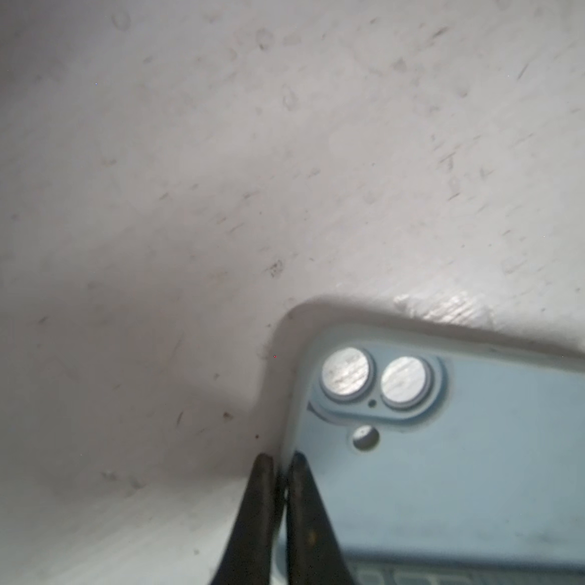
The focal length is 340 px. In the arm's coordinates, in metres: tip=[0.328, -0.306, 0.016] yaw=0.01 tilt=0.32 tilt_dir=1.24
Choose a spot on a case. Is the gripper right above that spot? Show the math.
Case: pixel (529, 467)
Going straight down, the gripper lands at: (274, 464)
Gap right in the image ≈ 0.079 m
Gap up in the image ≈ -0.006 m
Image right, in the arm's axes = (cos(yaw), sin(yaw)) = (cos(0.01), sin(0.01)) = (1.000, 0.010)
Image up, in the arm's axes = (-sin(yaw), cos(yaw)) = (-0.010, 1.000)
Move = gap right × image right + gap up × image up = 0.079 × (1.000, 0.010) + (-0.006) × (-0.010, 1.000) = (0.079, -0.005) m
New position = tip + move = (0.328, -0.306) + (0.079, -0.005) = (0.407, -0.311) m
Length of the move = √(0.079² + (-0.005)²) = 0.079 m
Lined up (within 0.02 m)? 0.079 ≥ 0.02, so no
